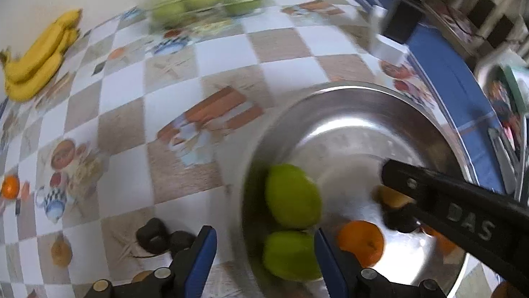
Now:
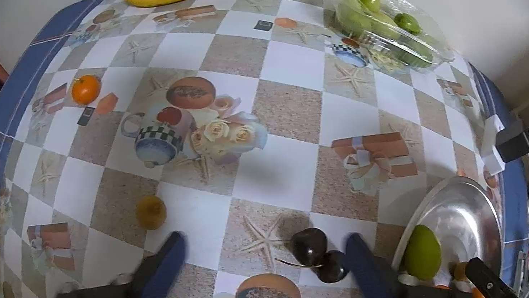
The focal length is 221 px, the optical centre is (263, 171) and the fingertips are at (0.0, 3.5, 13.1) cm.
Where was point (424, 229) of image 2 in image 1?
[275, 169]
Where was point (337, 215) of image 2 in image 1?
[178, 196]
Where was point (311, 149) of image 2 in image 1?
[141, 151]
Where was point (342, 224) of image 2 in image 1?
[185, 203]
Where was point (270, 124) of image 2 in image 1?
[110, 148]
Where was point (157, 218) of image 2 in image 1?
[62, 256]
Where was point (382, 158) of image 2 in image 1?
[212, 120]
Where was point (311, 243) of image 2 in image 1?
[147, 233]
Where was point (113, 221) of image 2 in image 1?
[51, 272]
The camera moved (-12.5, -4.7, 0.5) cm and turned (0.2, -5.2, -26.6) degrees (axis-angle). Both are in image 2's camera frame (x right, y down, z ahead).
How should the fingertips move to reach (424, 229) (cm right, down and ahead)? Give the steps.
Match in image 1: (275, 169)
Lens distortion: too large to triangulate
Depth by eye ≈ 15.9 cm
Right of the camera ≈ 14.9 cm
Down from the camera ≈ 5.3 cm
Offset = (right, down, depth) − fingertips = (14.9, 5.3, 15.9) − (0.0, 3.5, 13.1) = (14.9, 1.8, 2.8) cm
Between the fingers? no
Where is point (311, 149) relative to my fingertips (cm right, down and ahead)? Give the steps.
Match in image 1: (141, 151)
Lens distortion: too large to triangulate
Depth by eye ≈ 19.6 cm
Right of the camera ≈ 4.4 cm
Down from the camera ≈ -2.0 cm
Offset = (right, down, depth) − fingertips = (4.4, -2.0, 19.6) − (0.0, 3.5, 13.1) = (4.4, -5.5, 6.5) cm
Between the fingers? no
